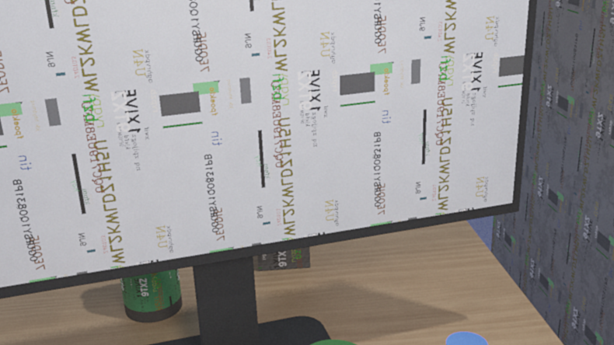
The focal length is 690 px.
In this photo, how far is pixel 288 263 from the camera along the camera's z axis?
35.12 inches

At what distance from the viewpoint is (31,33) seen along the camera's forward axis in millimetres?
515

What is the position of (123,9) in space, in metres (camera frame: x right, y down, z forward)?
(-0.140, -0.125, 0.528)

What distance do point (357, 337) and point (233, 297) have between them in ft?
0.554

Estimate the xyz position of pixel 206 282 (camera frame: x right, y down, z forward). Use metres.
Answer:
(-0.094, 0.102, 0.642)

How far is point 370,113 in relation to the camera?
61.8 cm

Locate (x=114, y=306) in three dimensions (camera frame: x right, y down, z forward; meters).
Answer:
(-0.232, 0.161, 0.827)

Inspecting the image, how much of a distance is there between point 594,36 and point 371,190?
617 mm

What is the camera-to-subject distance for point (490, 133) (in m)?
0.661

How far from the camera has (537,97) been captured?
1290 mm

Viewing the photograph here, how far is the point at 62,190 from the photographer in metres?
0.563

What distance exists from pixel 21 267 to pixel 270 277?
36.2 centimetres

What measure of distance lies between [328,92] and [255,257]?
0.386 metres

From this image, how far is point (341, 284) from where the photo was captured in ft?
2.808

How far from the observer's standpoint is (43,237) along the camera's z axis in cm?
57.2

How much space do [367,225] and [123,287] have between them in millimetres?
308

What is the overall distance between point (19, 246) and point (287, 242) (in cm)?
23.2

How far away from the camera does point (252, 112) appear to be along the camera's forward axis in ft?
1.923
